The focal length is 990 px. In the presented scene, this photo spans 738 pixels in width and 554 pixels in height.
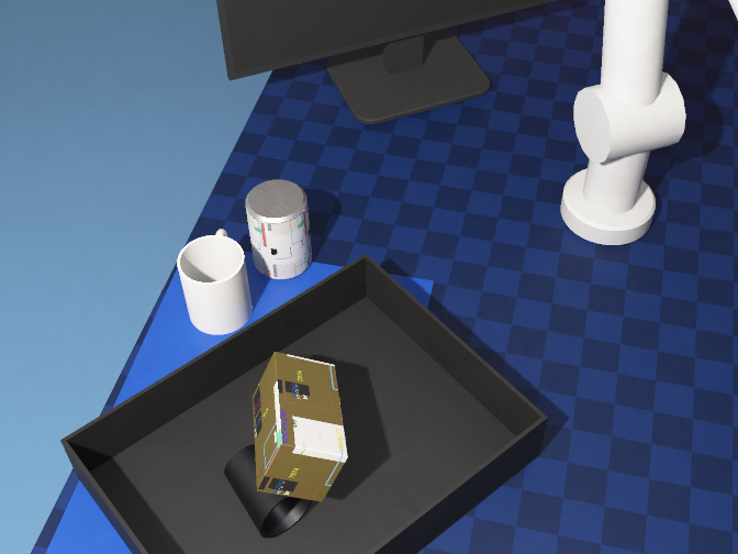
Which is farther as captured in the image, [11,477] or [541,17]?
[11,477]

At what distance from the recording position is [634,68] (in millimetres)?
1124

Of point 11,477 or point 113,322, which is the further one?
point 113,322

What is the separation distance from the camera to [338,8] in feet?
4.52

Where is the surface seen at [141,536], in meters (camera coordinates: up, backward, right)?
(-0.266, -1.022, -0.233)

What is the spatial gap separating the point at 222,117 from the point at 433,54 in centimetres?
97.7

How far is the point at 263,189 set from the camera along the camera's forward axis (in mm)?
1202

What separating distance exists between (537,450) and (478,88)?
633 mm

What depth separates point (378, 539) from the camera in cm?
101.5

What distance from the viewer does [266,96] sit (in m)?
1.50

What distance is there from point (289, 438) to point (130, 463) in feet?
0.78

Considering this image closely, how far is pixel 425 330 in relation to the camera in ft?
3.75

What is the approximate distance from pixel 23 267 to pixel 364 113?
98.7 centimetres

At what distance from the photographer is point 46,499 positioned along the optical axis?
173.9 centimetres

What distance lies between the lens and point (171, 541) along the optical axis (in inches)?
40.08

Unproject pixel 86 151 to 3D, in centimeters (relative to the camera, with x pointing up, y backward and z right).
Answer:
(29.4, -233.2, -66.0)

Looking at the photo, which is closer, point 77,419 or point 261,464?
point 261,464
